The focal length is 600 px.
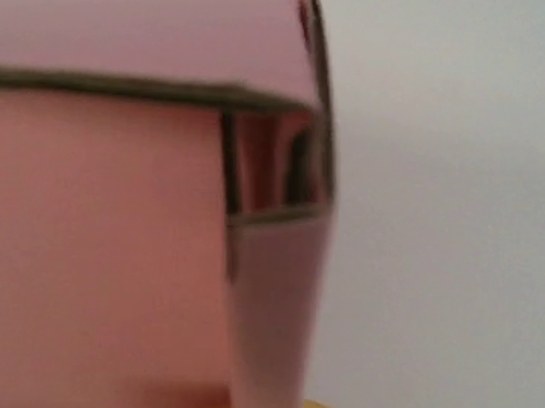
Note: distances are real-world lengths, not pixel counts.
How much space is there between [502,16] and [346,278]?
203mm

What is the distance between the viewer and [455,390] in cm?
23.7

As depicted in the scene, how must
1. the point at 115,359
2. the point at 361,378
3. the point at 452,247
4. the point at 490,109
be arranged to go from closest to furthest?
1. the point at 115,359
2. the point at 361,378
3. the point at 452,247
4. the point at 490,109

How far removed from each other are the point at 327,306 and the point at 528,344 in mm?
83

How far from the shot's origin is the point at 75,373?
16.8cm

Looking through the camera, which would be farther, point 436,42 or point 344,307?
point 436,42

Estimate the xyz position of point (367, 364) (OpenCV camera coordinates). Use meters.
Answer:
(0.037, 0.064, 0.240)

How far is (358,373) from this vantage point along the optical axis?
9.35 inches

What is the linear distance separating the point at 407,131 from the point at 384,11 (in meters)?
0.09

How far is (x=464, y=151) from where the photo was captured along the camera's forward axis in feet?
0.99

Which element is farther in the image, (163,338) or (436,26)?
(436,26)

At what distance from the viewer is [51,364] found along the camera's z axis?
16.7 cm

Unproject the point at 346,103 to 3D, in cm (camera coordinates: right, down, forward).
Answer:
(3.8, -5.2, 31.2)

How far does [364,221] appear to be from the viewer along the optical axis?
0.903 feet

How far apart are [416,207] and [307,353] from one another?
0.295 feet

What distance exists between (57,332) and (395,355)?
136 millimetres

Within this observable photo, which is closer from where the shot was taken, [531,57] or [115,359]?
[115,359]

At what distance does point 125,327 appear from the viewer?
168 mm

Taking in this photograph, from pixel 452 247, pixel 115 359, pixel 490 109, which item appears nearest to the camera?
pixel 115 359

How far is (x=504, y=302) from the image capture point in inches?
10.20

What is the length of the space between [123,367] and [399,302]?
0.423ft

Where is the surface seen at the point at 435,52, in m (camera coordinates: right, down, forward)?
(0.090, -0.084, 0.337)

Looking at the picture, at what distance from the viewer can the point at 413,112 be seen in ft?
1.02
